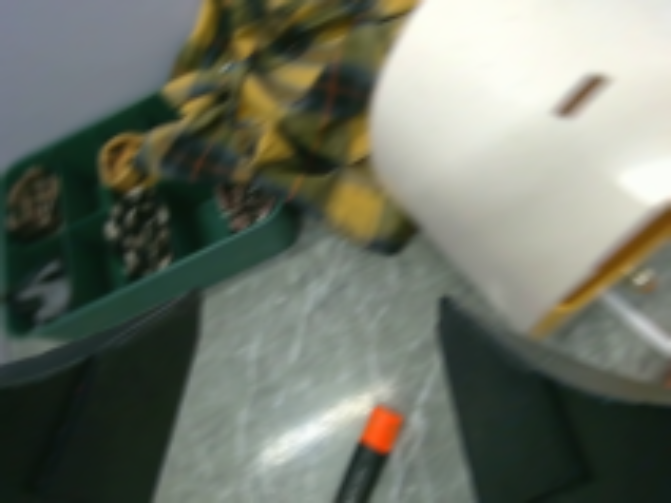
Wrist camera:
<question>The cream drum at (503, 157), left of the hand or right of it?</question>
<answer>right</answer>
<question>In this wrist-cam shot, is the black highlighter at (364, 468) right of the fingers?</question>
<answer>yep</answer>
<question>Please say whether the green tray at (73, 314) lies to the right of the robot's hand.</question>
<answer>nope</answer>
